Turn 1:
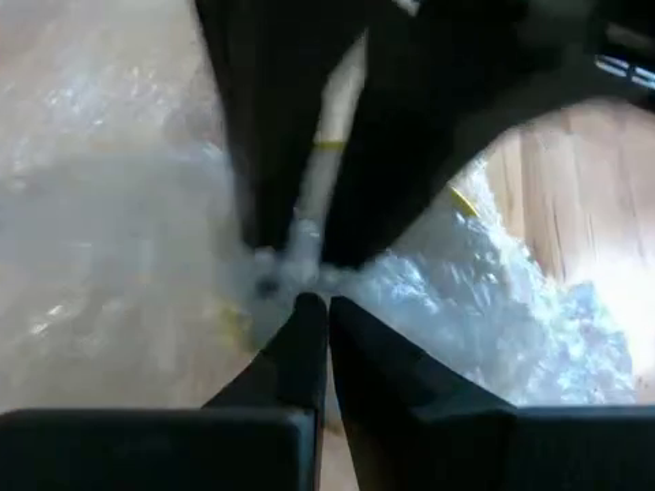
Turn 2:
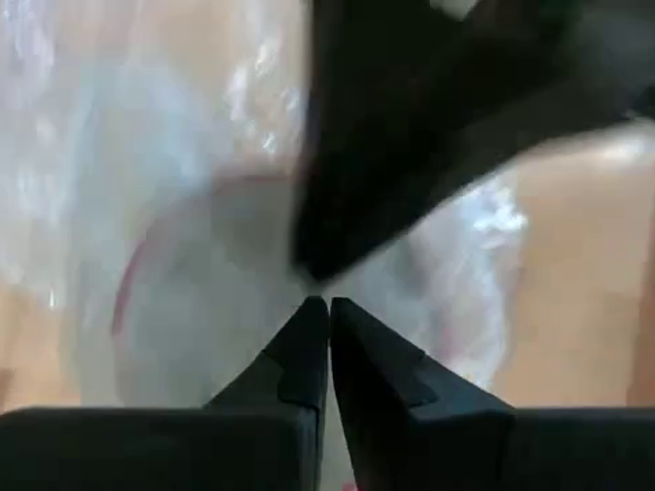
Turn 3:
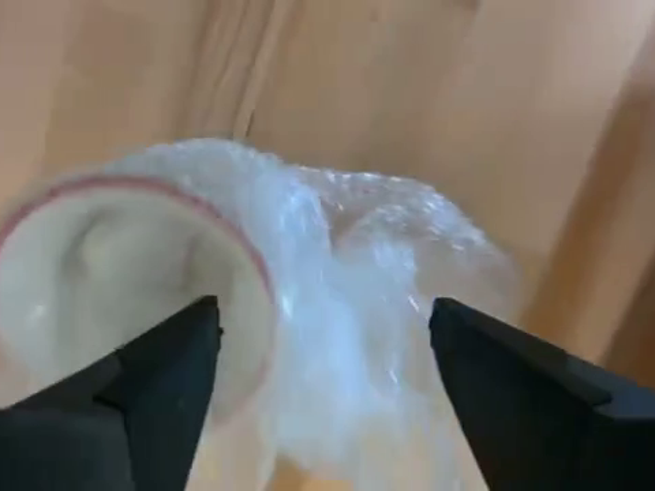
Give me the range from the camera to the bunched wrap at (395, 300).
It's roughly 24.2 cm from the lens.
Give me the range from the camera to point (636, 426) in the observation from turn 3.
About 5.5 cm from the camera.
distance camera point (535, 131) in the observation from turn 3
About 24.2 cm from the camera.
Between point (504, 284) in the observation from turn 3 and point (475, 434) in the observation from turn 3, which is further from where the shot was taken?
Point (504, 284) in the observation from turn 3 lies farther out.
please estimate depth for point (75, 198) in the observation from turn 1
Maybe 17.6 cm.
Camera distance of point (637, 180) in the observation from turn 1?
Looks like 28.5 cm.
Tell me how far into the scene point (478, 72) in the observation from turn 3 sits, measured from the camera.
Approximately 22.9 cm.
